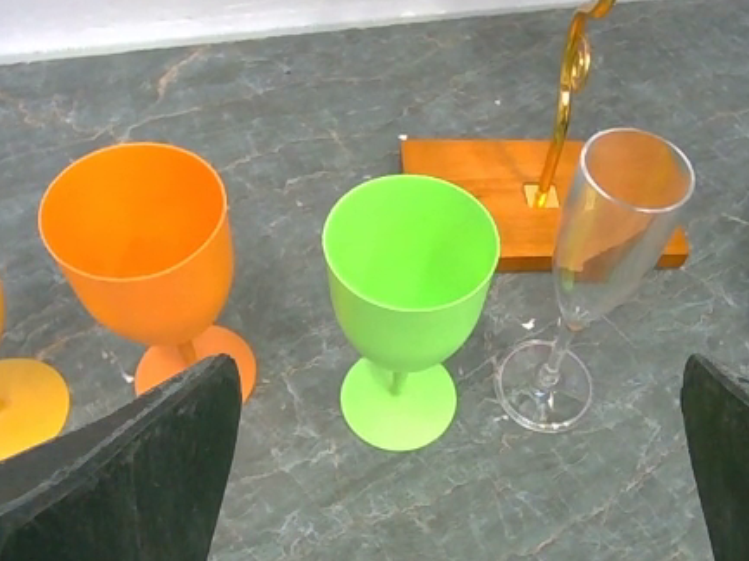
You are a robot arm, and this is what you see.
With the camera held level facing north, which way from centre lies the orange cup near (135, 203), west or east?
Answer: west
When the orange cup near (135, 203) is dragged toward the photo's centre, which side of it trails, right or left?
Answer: left
